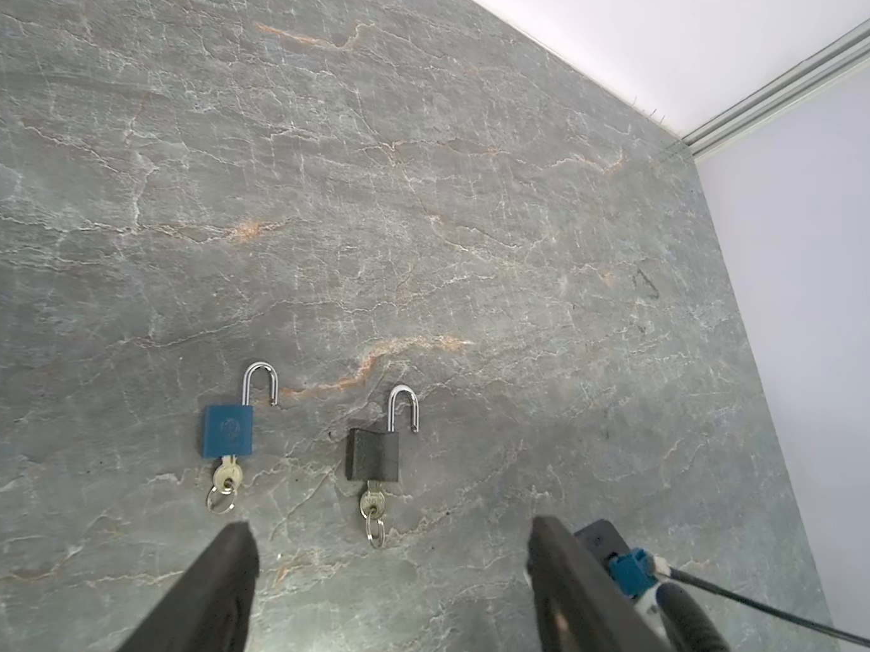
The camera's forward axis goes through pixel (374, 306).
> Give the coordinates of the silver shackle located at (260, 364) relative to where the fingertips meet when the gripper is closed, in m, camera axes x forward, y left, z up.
(0.155, 0.071, 0.018)
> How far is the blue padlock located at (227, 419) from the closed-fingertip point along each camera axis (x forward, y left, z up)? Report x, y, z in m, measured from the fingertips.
(0.131, 0.082, -0.006)
